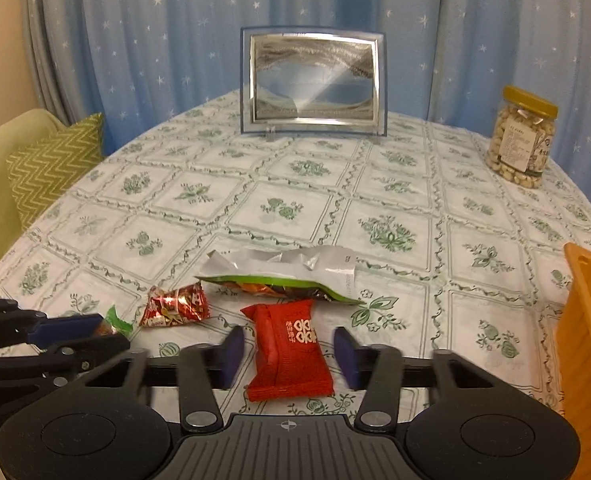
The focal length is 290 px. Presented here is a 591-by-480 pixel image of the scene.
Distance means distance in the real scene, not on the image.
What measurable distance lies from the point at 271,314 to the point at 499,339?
16.3 cm

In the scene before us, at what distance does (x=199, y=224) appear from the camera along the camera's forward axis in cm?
27.2

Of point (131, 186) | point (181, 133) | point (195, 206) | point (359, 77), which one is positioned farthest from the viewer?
point (181, 133)

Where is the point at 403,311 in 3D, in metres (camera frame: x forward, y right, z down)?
(0.194, 0.075, 0.049)

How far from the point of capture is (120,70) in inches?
31.08

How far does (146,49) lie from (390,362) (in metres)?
0.98

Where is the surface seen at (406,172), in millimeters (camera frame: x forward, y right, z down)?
(352, 139, -87)

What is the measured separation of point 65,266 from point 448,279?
1.139ft

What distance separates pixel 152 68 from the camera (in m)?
0.71

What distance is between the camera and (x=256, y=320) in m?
0.17

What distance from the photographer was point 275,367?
0.15m

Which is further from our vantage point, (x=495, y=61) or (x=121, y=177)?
(x=495, y=61)

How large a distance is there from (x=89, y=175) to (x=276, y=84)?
0.31 meters

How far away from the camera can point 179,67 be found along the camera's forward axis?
0.72 m

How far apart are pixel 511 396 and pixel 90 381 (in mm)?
109

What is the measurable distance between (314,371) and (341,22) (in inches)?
28.30

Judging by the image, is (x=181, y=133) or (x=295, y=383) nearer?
(x=295, y=383)

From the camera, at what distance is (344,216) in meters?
0.28

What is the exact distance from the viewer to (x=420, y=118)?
0.57 metres

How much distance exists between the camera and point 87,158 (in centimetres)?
71.5

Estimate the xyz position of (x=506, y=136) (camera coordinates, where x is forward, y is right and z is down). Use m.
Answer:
(0.340, 0.309, -0.158)

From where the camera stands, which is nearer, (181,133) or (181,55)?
(181,133)

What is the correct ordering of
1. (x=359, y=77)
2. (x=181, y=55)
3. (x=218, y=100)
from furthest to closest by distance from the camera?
1. (x=181, y=55)
2. (x=218, y=100)
3. (x=359, y=77)
